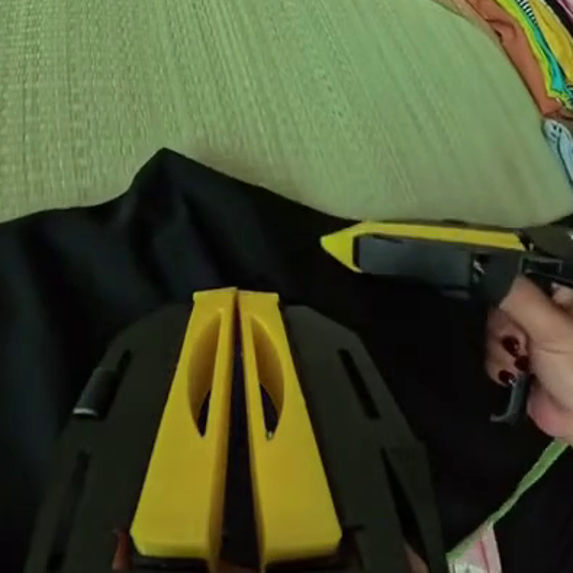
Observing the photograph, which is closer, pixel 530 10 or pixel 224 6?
pixel 224 6

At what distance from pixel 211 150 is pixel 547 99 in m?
1.243

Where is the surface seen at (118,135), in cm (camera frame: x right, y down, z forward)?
(-17.0, -15.9, 38.4)

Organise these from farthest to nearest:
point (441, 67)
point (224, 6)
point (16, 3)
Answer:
point (441, 67)
point (224, 6)
point (16, 3)

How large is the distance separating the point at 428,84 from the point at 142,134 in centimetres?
60.7

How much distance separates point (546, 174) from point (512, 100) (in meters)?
0.230

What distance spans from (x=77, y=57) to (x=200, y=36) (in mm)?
172

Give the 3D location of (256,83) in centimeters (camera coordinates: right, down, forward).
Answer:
(-3.5, -26.8, 50.2)

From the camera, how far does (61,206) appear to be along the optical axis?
335 mm

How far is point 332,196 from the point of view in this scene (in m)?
0.508

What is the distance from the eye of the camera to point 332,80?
0.586 meters

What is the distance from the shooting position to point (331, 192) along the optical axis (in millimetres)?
509

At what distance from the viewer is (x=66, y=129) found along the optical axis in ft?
1.171

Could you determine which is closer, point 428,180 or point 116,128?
point 116,128

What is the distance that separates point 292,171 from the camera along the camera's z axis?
19.15 inches

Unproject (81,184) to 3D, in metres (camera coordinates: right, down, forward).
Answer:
(-0.192, -0.100, 0.351)

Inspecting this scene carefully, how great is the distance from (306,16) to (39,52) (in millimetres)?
440

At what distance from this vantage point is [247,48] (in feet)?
1.690

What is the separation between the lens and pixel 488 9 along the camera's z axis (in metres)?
1.147

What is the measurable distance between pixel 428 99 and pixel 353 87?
8.19 inches

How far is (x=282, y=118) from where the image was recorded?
50.5cm

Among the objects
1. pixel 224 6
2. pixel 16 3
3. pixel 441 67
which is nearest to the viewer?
pixel 16 3
